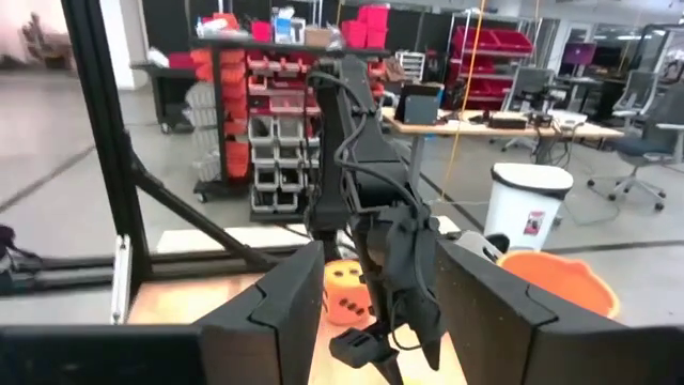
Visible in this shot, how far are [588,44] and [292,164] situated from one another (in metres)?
4.876

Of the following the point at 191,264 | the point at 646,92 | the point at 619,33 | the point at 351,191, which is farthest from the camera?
the point at 619,33

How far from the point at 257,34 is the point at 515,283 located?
7.484ft

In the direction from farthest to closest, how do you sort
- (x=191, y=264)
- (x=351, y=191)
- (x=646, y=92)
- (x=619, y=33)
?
1. (x=619, y=33)
2. (x=646, y=92)
3. (x=191, y=264)
4. (x=351, y=191)

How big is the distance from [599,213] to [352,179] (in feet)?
11.332

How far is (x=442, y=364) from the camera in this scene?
535 millimetres

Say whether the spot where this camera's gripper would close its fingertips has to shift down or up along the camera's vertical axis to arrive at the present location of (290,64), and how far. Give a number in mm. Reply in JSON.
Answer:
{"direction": "up", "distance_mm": 802}

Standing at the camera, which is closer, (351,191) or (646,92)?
(351,191)

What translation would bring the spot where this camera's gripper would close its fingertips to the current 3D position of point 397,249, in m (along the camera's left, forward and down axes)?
(-0.039, 0.208, 0.032)

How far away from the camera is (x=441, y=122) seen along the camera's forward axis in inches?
94.79

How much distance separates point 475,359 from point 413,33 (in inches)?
205.29

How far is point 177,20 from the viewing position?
3757mm

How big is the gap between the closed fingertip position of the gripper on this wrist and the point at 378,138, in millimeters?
330

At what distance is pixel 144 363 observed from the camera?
1.36 inches

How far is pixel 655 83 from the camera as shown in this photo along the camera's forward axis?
4276mm

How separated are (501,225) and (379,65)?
1285mm

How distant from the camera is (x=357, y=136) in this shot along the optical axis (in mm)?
421

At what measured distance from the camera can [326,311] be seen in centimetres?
59.5

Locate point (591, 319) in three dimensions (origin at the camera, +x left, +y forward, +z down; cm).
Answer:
(-4.3, 5.8, 2.1)

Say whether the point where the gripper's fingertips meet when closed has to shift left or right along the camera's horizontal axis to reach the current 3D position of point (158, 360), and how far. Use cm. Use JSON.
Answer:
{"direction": "left", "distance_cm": 2.9}

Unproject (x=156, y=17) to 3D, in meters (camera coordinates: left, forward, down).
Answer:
(2.073, 3.785, -1.963)

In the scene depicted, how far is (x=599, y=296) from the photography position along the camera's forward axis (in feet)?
1.698

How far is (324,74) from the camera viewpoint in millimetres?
506

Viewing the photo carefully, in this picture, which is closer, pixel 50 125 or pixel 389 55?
pixel 389 55

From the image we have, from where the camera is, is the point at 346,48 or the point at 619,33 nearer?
the point at 346,48

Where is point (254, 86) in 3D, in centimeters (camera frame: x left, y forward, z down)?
(54.4, 211.5, -66.8)

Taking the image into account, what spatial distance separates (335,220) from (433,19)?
4814mm
